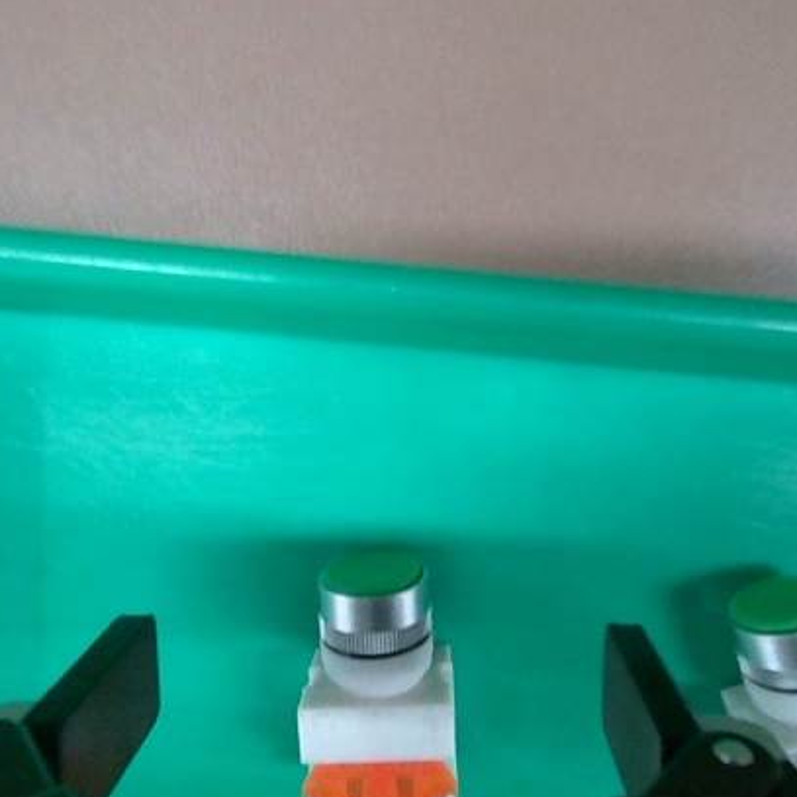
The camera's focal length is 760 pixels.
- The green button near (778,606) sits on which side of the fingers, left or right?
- Right, as far as I can tell.
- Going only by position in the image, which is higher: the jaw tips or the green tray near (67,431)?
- The green tray near (67,431) is higher in the image.
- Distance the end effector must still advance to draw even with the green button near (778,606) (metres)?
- 0.021 m.
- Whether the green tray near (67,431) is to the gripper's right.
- Nope.
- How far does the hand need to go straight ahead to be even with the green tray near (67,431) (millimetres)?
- 35 mm forward.
